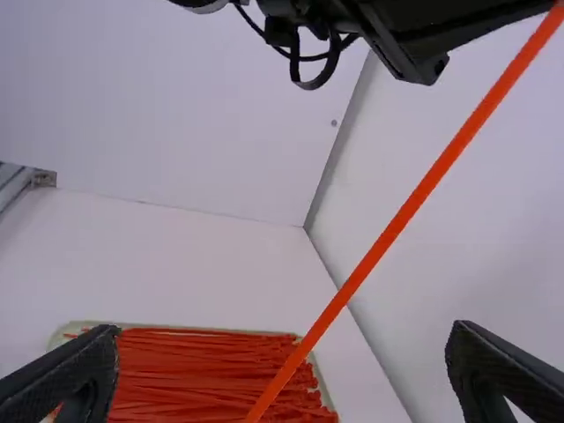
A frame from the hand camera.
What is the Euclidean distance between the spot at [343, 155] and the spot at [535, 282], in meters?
0.554 meters.
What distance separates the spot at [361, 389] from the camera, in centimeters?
54.2 centimeters.
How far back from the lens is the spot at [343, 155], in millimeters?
892 millimeters.
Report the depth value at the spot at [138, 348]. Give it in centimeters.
47.0 centimeters.
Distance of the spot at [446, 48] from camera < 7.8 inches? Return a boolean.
True
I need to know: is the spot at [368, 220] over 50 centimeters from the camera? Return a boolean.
True
